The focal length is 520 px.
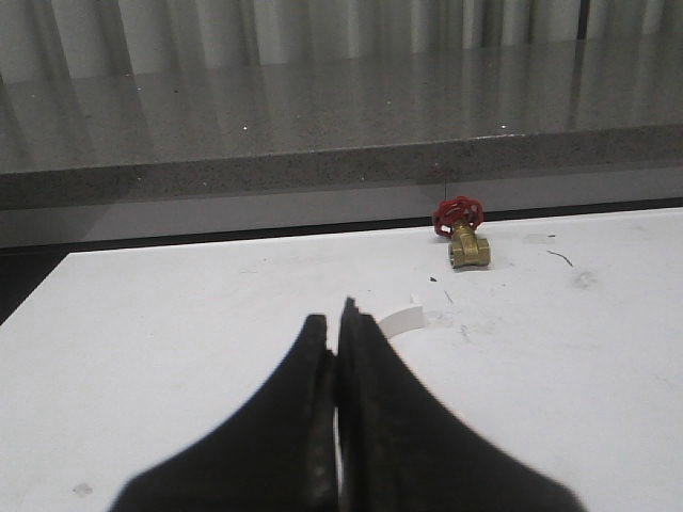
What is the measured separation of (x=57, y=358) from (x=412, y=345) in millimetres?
279

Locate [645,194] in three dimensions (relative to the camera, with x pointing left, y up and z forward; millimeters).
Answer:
(-330, 41, 576)

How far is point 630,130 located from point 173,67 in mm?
933

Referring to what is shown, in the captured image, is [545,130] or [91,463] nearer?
[91,463]

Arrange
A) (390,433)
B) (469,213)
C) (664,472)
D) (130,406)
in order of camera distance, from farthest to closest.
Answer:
(469,213) > (130,406) > (664,472) > (390,433)

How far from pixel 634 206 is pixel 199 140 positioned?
0.496 metres

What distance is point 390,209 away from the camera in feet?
1.899

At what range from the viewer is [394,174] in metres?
0.558

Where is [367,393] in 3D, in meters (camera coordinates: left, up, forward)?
(-0.004, -0.026, 0.085)

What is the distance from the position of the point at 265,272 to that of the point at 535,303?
25.0cm

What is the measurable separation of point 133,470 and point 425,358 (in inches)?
8.00

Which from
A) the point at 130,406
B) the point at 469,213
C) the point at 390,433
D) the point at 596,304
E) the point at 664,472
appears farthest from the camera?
the point at 469,213

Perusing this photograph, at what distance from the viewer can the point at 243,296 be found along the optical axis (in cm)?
48.1

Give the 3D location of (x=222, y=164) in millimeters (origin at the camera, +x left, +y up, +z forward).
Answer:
(126, 71, 550)

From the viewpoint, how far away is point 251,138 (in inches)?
23.90

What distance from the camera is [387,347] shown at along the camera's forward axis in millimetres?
104

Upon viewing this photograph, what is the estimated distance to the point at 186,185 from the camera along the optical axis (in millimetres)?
561

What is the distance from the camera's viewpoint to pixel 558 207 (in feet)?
1.913

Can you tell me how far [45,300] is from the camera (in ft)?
1.634

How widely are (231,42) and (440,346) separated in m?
0.919

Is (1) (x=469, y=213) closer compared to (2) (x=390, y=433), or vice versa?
(2) (x=390, y=433)

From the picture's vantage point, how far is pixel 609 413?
0.325 m

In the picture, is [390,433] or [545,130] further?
[545,130]
